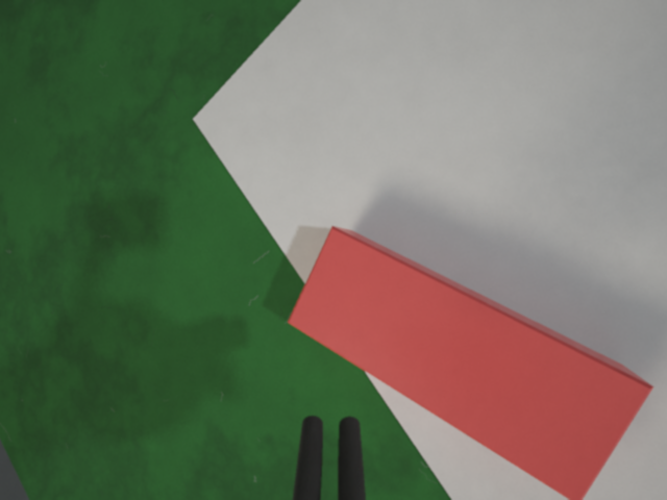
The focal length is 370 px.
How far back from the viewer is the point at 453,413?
5.72 inches

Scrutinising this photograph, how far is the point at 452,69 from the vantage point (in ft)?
0.581

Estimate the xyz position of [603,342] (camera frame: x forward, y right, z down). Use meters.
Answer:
(0.153, 0.112, 0.038)

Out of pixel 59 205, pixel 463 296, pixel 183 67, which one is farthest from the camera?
pixel 59 205

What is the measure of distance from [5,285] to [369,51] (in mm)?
324

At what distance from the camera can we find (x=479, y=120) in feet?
0.565

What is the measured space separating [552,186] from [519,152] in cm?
2.1

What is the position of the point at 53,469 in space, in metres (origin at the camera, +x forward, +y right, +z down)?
(0.271, -0.203, 0.159)

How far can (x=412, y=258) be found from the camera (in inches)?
7.16

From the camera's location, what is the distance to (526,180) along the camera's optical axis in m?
0.165

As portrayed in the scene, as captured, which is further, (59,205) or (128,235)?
(59,205)

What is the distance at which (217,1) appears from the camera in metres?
0.229

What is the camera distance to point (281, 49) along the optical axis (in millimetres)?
210

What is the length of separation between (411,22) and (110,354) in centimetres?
27.3

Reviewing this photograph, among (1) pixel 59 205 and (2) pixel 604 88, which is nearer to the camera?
(2) pixel 604 88

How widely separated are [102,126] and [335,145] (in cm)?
17.7

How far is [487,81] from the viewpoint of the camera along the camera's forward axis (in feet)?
0.563

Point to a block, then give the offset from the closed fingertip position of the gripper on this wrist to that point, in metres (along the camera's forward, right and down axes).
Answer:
[471,360], offset (0.042, 0.054, -0.009)
